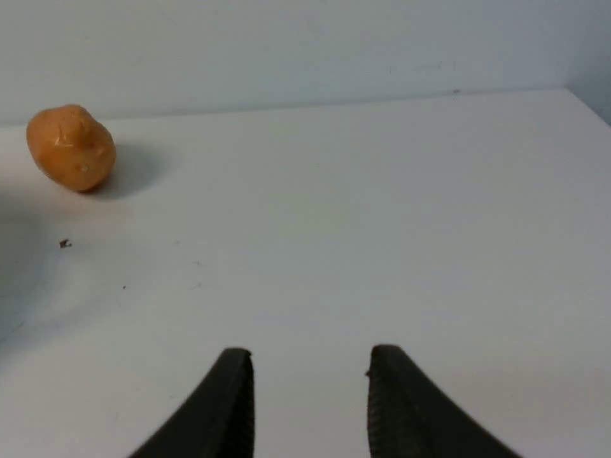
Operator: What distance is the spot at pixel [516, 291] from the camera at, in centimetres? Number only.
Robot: 35.2
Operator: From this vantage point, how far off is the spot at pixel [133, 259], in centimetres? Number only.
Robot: 39.2
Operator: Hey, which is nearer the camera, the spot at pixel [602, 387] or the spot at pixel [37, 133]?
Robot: spot at pixel [602, 387]
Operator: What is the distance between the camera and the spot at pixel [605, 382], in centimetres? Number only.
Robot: 29.8
